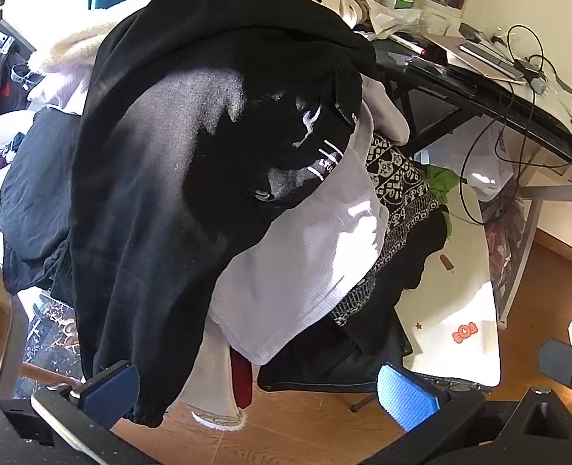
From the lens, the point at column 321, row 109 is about 40.6 centimeters away.
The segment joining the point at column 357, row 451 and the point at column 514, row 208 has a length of 97.8 centimeters.
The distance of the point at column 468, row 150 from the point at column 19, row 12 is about 169.9 centimeters.
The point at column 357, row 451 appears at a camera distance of 85.9 centimeters.
